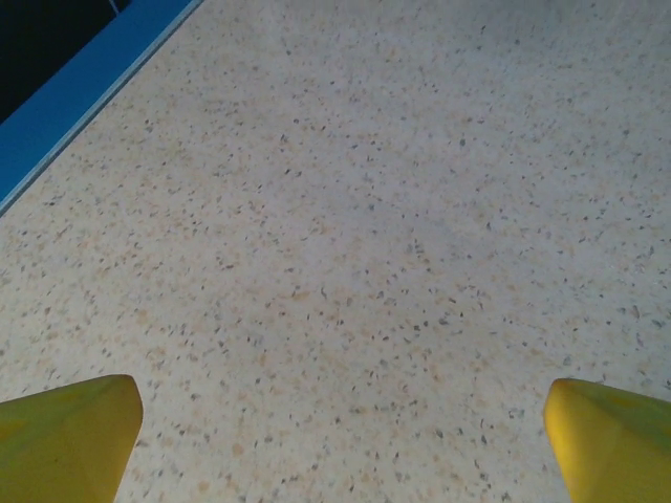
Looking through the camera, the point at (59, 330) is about 18.8 cm away.
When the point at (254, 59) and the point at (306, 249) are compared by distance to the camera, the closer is the point at (306, 249).
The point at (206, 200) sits 22.2 cm from the camera.
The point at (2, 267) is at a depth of 20.6 cm.
